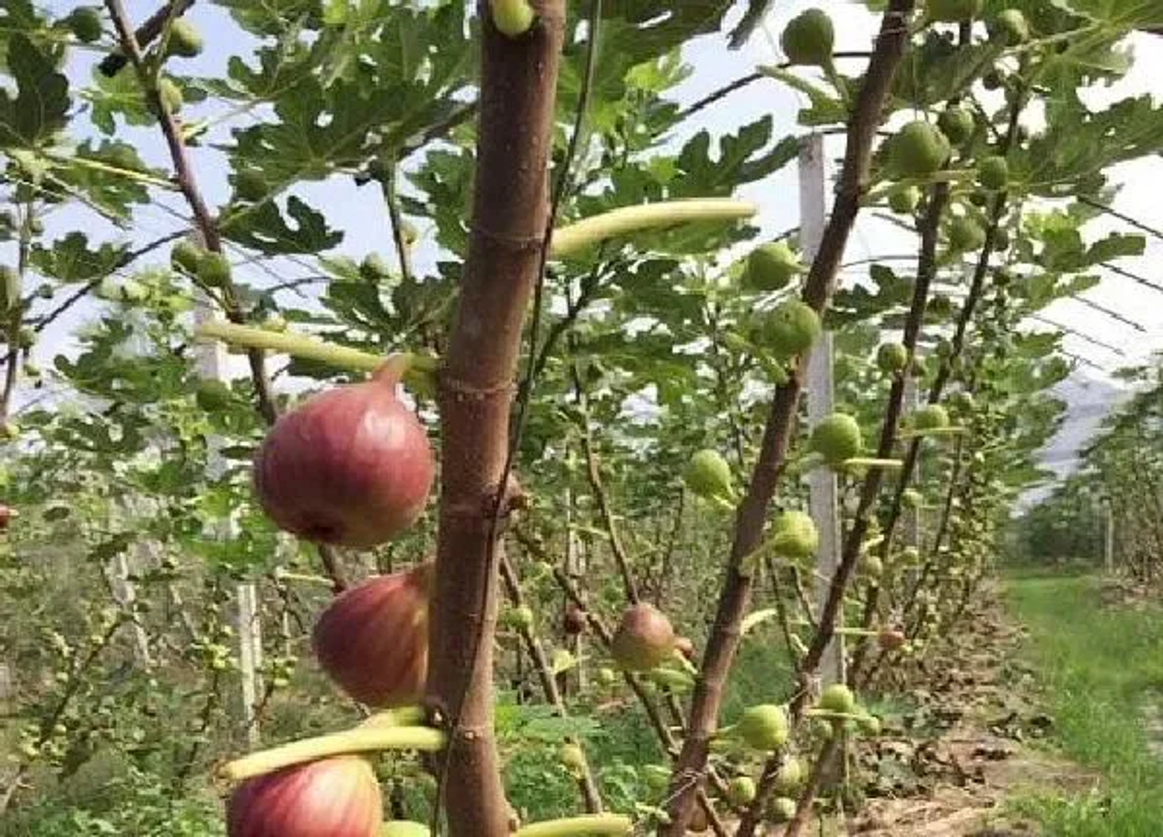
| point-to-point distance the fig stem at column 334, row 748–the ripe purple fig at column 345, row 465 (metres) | 0.084 |
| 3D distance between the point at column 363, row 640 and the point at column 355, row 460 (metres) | 0.081 |
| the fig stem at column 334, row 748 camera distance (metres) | 0.644 |
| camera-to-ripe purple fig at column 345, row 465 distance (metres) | 0.638 |
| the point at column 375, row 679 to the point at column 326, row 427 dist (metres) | 0.100 |
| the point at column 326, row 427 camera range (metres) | 0.643 |
